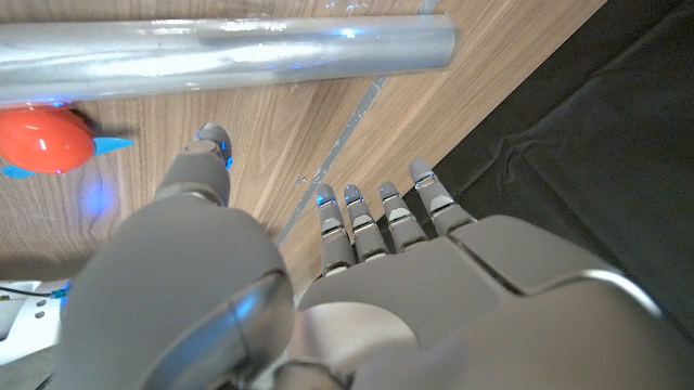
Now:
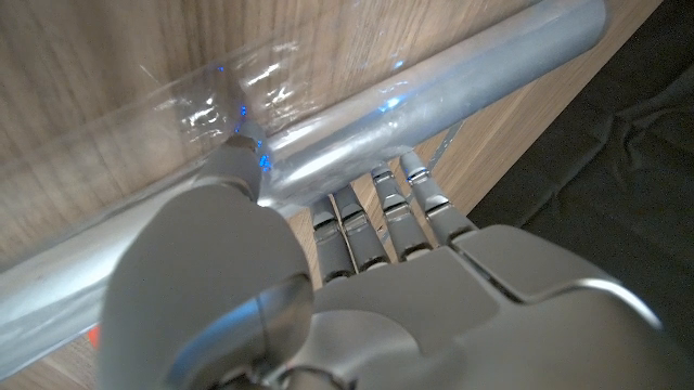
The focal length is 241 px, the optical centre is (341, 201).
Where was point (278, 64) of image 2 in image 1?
out of view
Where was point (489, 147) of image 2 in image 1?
[406, 136]
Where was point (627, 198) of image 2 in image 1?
[501, 205]
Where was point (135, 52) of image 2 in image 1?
out of view
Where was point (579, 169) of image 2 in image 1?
[477, 177]
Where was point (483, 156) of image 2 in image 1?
[401, 143]
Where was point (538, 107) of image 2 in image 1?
[449, 114]
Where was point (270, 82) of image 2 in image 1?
out of view
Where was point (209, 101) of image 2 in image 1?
out of view
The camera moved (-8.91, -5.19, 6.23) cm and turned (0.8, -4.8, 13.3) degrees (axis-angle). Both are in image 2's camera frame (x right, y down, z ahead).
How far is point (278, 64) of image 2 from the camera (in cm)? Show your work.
Same point in image 1: out of view, so can't triangulate
Depth by eye ~ 12.6 cm
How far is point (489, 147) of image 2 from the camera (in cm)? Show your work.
Same point in image 1: (406, 136)
Lens distortion: small
Without the rotation = (406, 136) rotated by (-0.8, 4.8, -13.3) degrees = (411, 122)
Disparity in x = 411 - 489 = -78 px
Pixels from centre = 411 - 341 = 70 px
Depth = (focal length * move right - pixels from centre * move ahead) / disparity = (241 * (-8.91) - 70 * 6.23) / (-78) = (-2147.31 - 436.1) / (-78) = -2583.41 / (-78) = 33.1 cm
